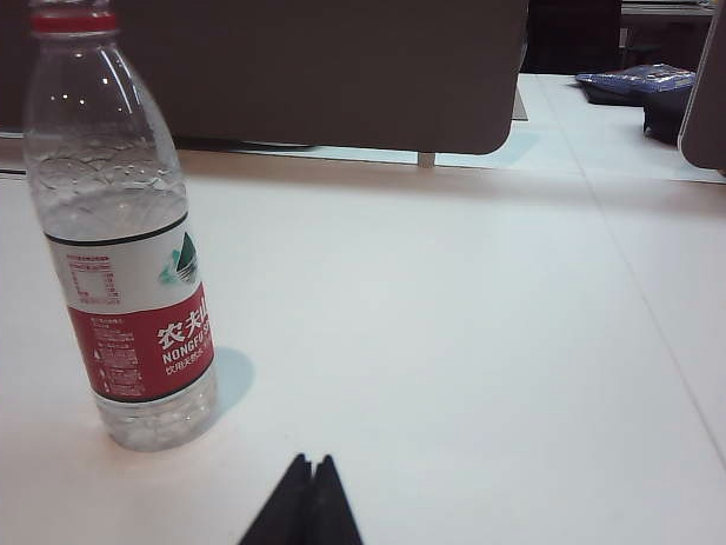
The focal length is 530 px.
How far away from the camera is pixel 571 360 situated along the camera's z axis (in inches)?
14.38

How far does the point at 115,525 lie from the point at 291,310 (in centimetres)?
19.4

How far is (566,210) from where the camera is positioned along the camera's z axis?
23.33 inches

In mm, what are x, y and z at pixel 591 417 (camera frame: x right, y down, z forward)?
(136, 86, 320)

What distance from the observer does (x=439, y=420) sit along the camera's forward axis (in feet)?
1.040

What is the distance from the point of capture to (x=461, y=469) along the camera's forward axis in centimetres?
28.7

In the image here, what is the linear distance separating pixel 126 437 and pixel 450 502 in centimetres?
17.6

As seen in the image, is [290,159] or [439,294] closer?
[439,294]

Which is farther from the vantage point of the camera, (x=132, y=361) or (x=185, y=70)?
(x=185, y=70)

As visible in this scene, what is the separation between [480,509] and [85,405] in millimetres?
238

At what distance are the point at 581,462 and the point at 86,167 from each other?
0.930 ft

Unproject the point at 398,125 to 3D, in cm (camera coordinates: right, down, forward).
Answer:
(4.5, -18.8, 68.1)

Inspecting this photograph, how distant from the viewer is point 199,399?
30.0 centimetres

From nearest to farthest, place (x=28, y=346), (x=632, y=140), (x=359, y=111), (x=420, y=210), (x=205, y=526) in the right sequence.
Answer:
(x=205, y=526) → (x=28, y=346) → (x=420, y=210) → (x=359, y=111) → (x=632, y=140)

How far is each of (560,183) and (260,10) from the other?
0.417 m

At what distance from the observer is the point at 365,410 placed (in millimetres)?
324

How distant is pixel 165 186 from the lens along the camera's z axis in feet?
0.795

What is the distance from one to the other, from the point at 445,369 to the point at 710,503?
0.518 ft

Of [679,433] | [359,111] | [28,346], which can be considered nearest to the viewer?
[679,433]

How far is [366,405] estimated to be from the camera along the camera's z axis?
0.327 meters

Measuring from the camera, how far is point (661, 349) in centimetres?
37.8

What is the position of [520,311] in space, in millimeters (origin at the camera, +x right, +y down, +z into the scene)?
(123, 30, 417)
